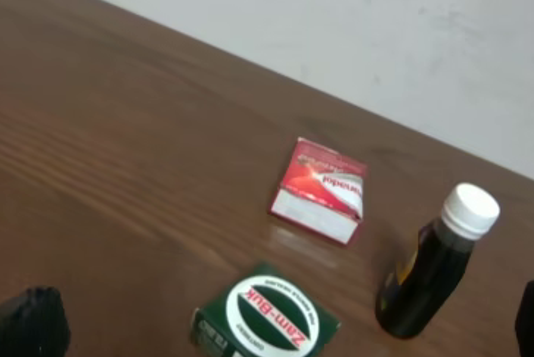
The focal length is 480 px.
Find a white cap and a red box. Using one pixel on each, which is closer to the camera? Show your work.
White cap: at (471, 206), depth ≈ 27.7 cm
Red box: at (317, 199), depth ≈ 36.6 cm
Compare the depths: 27.7 < 36.6
Closer to the camera: white cap
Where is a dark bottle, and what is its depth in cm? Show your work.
Pixel: (418, 285)
Edges: (416, 247), (459, 278)
Apparent size = √((459 - 416)² + (278 - 247)²) = 53 px
Real size ≈ 3.2 cm
Distance from the camera = focal length × real size / apparent size = 480 × 3.2 / 53 = 29.0 cm
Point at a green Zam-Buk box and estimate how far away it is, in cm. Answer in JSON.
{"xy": [263, 329], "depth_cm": 25.7}
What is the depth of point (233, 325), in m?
0.254
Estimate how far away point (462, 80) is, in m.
0.563
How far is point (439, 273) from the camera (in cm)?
29.3
